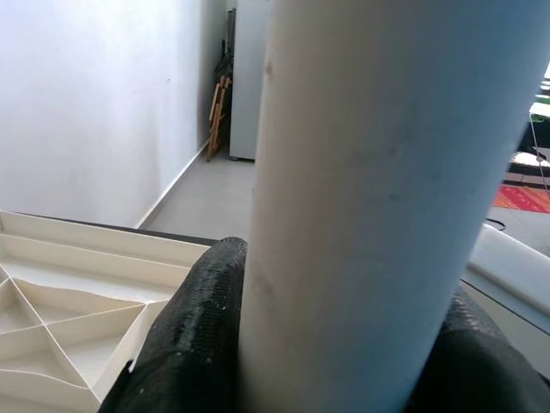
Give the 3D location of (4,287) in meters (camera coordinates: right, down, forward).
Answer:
(-0.303, 0.091, 0.402)

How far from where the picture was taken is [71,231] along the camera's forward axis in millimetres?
477

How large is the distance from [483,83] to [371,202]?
0.020 metres

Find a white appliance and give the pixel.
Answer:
(249, 74)

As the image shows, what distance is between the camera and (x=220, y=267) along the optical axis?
74mm

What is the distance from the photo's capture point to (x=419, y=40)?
4.2 cm

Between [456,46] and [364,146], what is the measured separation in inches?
0.62

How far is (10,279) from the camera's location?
40.4cm

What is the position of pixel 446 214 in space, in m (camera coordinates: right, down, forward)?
(0.025, 0.001, 0.052)

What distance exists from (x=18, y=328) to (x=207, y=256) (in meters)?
0.379

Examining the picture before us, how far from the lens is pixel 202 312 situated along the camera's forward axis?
0.063 m

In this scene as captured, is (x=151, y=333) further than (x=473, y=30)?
Yes

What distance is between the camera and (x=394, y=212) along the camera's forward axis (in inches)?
1.97

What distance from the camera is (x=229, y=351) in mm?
61

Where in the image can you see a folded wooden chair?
(221,112)

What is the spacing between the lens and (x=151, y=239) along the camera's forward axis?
0.462m
